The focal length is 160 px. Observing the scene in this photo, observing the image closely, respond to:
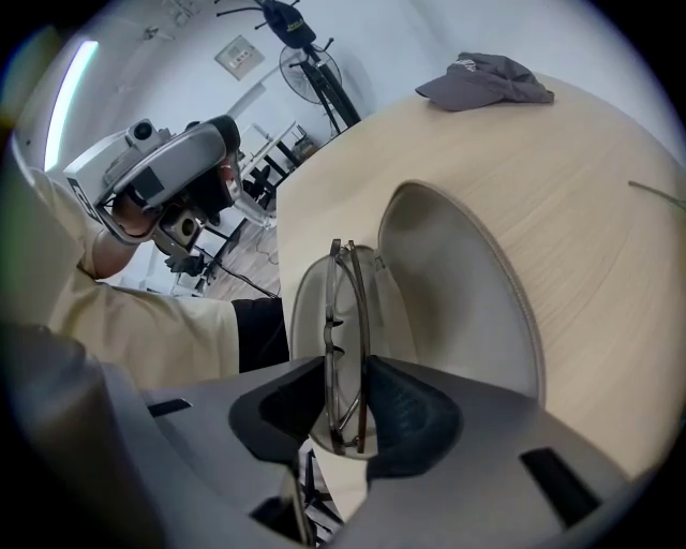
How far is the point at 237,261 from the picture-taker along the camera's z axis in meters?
2.717

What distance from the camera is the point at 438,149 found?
19.6cm

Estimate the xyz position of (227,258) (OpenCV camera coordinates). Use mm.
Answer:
(-2496, -338, 3019)

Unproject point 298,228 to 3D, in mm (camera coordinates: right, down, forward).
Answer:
(-87, -86, 292)

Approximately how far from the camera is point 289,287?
24.8 centimetres

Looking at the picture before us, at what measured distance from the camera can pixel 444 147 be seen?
193mm

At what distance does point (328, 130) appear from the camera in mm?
2172

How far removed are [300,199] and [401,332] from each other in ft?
1.056

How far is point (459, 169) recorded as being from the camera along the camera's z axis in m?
0.169

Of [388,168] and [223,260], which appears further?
[223,260]

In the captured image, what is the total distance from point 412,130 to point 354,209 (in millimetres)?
219

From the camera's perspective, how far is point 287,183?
1.333ft

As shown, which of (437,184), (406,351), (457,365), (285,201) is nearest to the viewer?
(457,365)

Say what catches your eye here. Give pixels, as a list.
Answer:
- shallow tray [309, 312]
- folded thin-rimmed glasses [345, 323]

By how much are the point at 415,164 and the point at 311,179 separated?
23.5 centimetres

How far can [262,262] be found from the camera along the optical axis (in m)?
2.243

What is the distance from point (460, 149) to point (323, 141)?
9.938 ft

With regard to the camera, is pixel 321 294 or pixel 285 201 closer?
pixel 321 294
